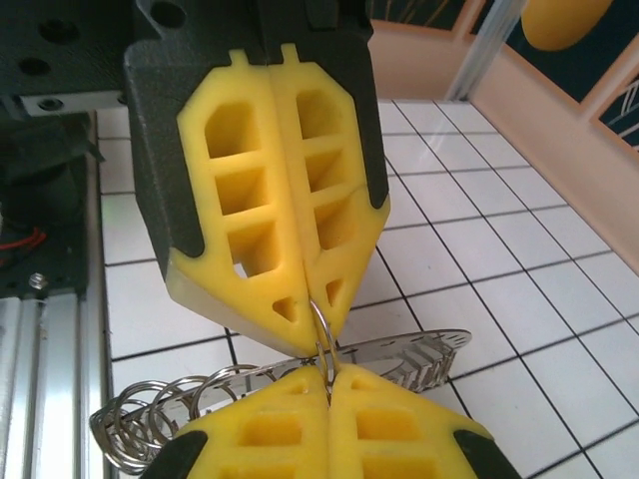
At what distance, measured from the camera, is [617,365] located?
0.458m

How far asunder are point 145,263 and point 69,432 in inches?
6.30

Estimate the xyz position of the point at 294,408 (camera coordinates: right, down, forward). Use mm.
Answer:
(-5, 30, 71)

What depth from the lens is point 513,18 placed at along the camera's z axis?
2.464ft

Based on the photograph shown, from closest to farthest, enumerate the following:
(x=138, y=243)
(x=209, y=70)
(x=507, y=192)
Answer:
(x=209, y=70), (x=138, y=243), (x=507, y=192)

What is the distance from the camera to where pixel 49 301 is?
1.135ft

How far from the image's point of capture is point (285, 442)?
0.072 meters

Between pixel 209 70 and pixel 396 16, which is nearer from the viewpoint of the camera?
pixel 209 70

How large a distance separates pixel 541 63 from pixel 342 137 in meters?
0.813

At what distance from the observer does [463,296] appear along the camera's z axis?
46.9 centimetres

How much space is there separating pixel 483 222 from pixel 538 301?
5.36 inches

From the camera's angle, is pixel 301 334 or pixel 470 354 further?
pixel 470 354

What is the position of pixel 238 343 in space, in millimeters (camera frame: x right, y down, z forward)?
(-75, 92, 363)

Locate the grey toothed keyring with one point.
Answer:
(408, 351)

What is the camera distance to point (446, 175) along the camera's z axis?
62.8 centimetres

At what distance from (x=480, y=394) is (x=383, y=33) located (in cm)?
62.7

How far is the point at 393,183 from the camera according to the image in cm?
58.0

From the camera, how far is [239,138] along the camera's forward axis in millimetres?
82
